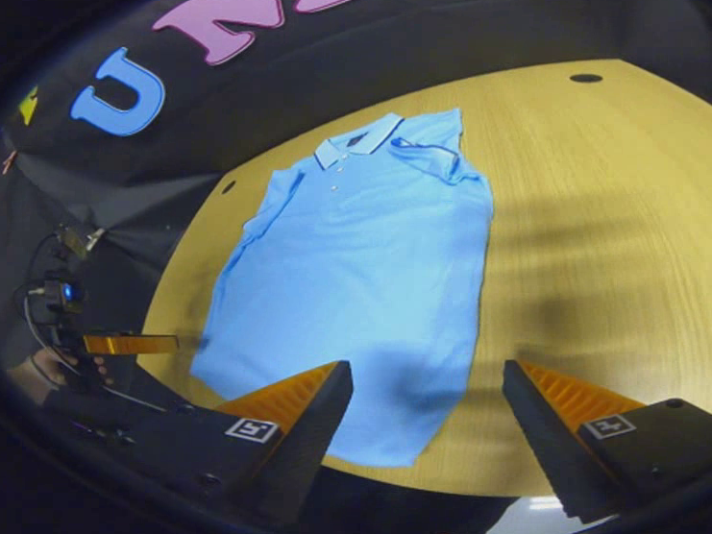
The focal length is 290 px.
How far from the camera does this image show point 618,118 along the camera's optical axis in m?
0.198

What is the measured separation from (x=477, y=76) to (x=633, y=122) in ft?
1.118

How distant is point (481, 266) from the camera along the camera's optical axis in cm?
22.8

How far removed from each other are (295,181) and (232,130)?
0.355 meters

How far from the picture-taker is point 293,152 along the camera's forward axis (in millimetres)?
603

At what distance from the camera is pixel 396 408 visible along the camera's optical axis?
0.665 ft

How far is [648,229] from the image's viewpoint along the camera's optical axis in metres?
0.144

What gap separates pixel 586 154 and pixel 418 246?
22.3 cm

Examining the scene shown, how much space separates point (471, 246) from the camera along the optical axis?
9.56 inches

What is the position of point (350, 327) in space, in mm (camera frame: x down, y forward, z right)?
(63, 268, -7)

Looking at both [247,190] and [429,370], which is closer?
[429,370]

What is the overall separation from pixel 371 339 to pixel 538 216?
19.5 centimetres

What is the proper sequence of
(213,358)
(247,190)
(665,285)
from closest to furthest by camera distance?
(665,285), (213,358), (247,190)

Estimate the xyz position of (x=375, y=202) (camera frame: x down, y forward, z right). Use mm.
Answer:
(-90, 351, 22)

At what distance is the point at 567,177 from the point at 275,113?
637 millimetres

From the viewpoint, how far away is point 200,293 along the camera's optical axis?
19.71 inches

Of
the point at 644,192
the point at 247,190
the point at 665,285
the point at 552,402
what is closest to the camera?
the point at 552,402

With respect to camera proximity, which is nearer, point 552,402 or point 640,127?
point 552,402

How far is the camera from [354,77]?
473 mm

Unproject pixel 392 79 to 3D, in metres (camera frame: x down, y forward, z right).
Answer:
(-0.436, 0.471, 0.046)

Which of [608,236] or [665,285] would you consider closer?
[665,285]

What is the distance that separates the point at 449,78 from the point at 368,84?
168 millimetres

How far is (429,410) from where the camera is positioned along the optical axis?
189 millimetres
